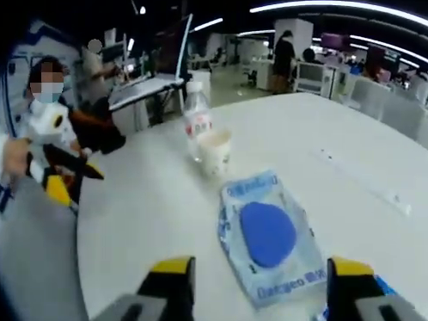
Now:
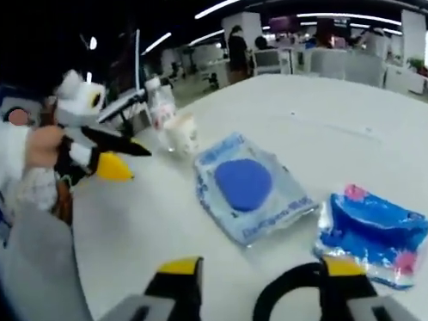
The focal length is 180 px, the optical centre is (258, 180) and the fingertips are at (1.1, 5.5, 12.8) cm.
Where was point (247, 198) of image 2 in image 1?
[267, 253]
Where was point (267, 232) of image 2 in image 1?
[281, 299]
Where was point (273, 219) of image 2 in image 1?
[289, 286]
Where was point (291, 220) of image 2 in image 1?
[305, 292]
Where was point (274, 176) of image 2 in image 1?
[299, 235]
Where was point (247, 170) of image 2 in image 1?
[274, 220]
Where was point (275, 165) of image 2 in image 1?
[302, 223]
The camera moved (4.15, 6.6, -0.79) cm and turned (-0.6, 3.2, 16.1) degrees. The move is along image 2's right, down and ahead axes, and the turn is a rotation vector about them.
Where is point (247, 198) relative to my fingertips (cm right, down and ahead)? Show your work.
In image 1: (267, 253)
Lens distortion: too large to triangulate
Depth ≈ 23.3 cm
Right of the camera = (x − centre x) × depth / focal length = (247 − 258) × 23.3 / 180 = -1.4 cm
Down from the camera = (y − centre y) × depth / focal length = (198 − 180) × 23.3 / 180 = 2.3 cm
Offset = (right, down, depth) − fingertips = (-1.4, 2.3, 23.3) − (1.1, 5.5, 12.8) = (-2.5, -3.2, 10.5) cm
Would closing now pinch that exact spot? no
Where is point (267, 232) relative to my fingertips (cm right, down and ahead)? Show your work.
In image 1: (281, 299)
Lens distortion: too large to triangulate
Depth ≈ 17.6 cm
Right of the camera = (x − centre x) × depth / focal length = (267 − 258) × 17.6 / 180 = 0.9 cm
Down from the camera = (y − centre y) × depth / focal length = (232 − 180) × 17.6 / 180 = 5.1 cm
Offset = (right, down, depth) − fingertips = (0.9, 5.1, 17.6) − (1.1, 5.5, 12.8) = (-0.2, -0.4, 4.8) cm
Would closing now pinch that exact spot? no
